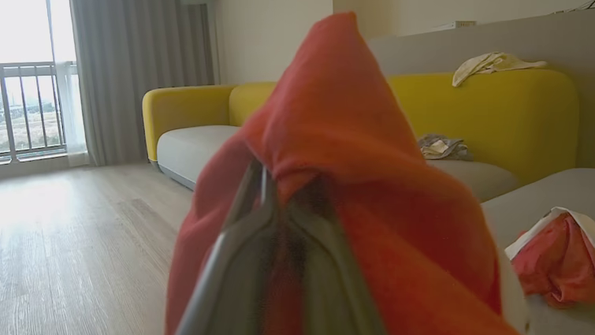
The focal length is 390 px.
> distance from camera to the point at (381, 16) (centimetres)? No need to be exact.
230 centimetres
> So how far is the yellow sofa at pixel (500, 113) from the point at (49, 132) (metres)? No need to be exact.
3.45 metres
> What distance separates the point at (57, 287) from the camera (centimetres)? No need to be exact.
140 centimetres
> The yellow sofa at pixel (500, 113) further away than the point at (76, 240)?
no
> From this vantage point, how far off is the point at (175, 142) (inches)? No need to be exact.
98 inches
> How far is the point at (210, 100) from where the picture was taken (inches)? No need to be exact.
115 inches
